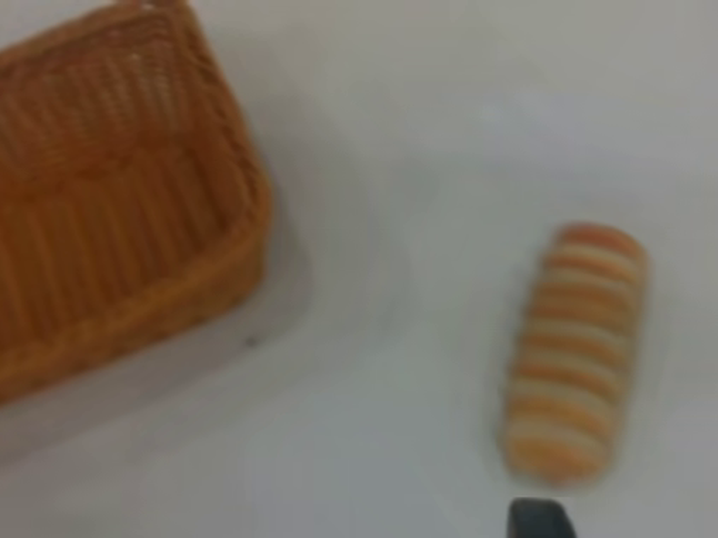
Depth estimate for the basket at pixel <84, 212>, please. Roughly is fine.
55 centimeters

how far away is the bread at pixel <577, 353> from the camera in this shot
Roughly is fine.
43 centimeters

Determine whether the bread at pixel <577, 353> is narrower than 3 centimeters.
no

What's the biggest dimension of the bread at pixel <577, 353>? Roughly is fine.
14 centimeters

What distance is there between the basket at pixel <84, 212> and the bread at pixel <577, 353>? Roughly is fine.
32 centimeters

